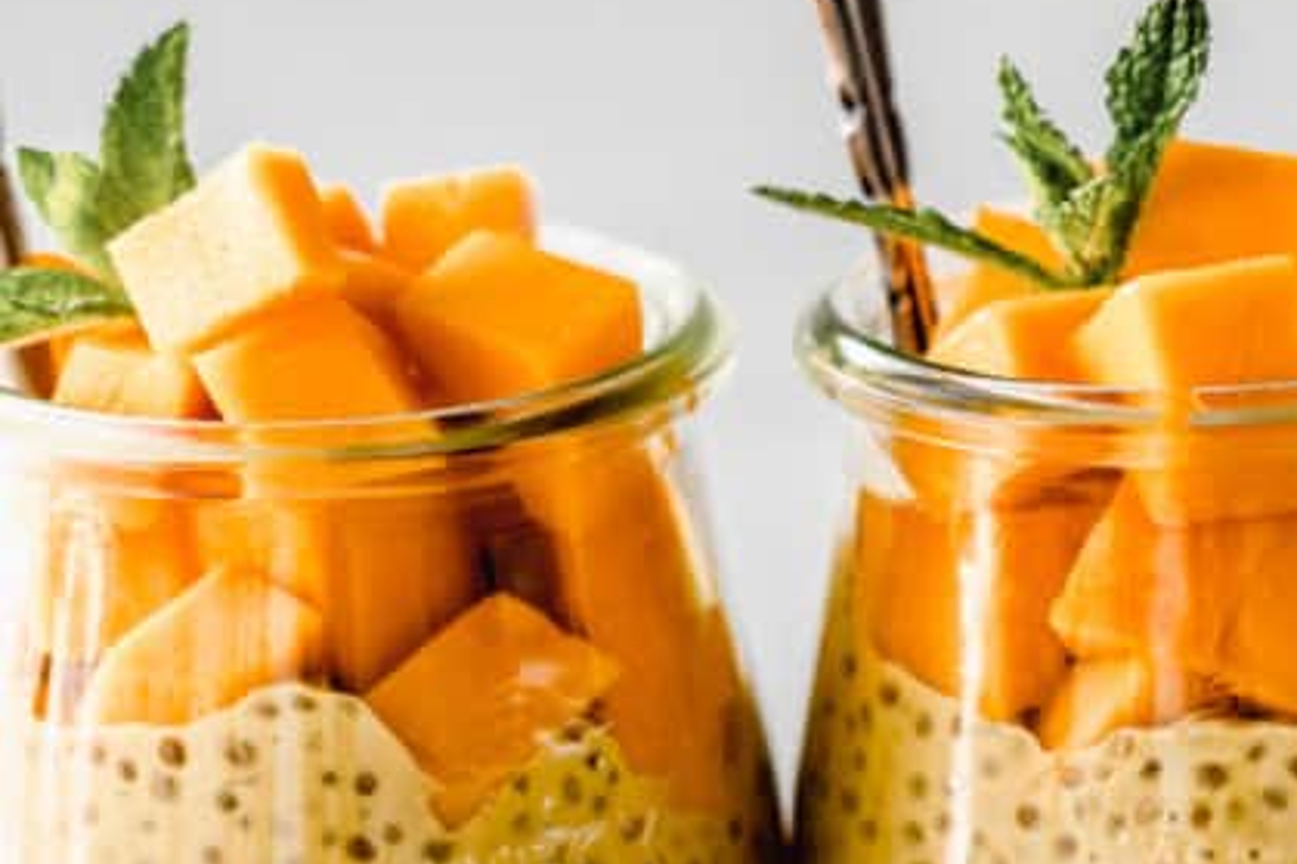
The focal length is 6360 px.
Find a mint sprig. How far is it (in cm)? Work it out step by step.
Position in the image: (1063, 162)
Edges: (877, 236), (1208, 60)
Span in pixels = sqrt((1208 - 877)^2 + (236 - 60)^2) = 375 px
True span: about 3.2 cm
Depth = focal length * true span / span in pixels = 6360 * 3.2 / 375 = 54.3 cm
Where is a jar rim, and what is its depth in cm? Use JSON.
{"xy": [1211, 407], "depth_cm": 52.8}
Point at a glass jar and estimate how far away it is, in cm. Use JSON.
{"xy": [1221, 816], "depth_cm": 53.4}
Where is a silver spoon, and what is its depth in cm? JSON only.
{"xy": [855, 32], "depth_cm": 55.3}
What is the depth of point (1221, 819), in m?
0.534
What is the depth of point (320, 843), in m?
0.530
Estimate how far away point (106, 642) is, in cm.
53.3
